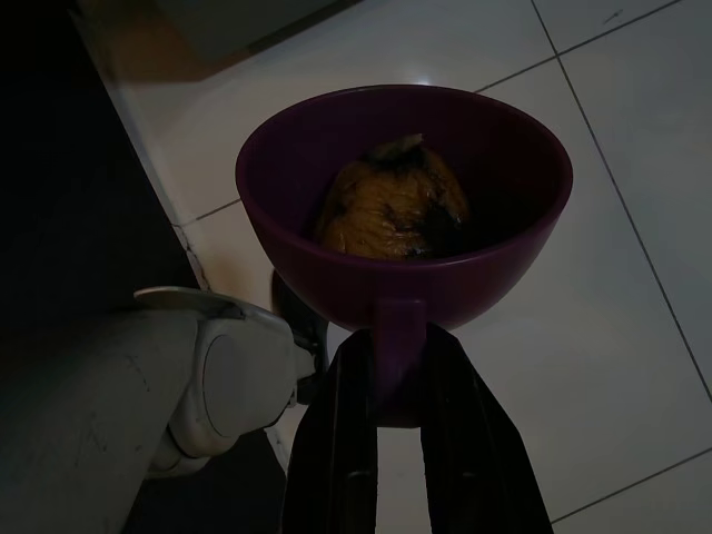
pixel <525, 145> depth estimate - 14.2 cm
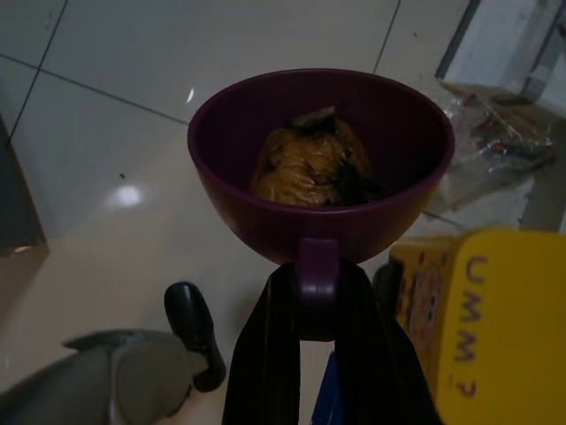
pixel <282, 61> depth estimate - 63.1 cm
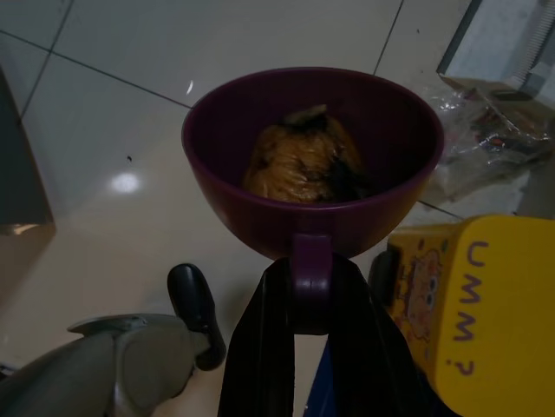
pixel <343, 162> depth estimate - 13.9 cm
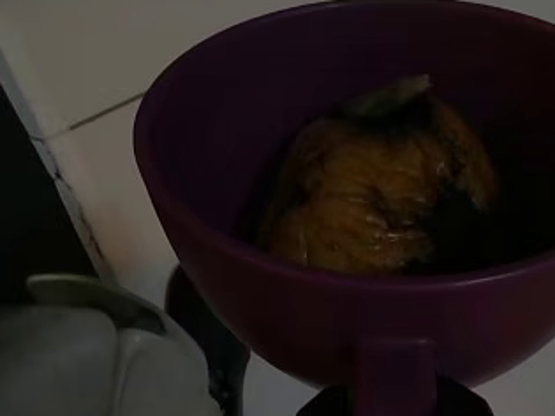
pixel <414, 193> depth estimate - 14.4 cm
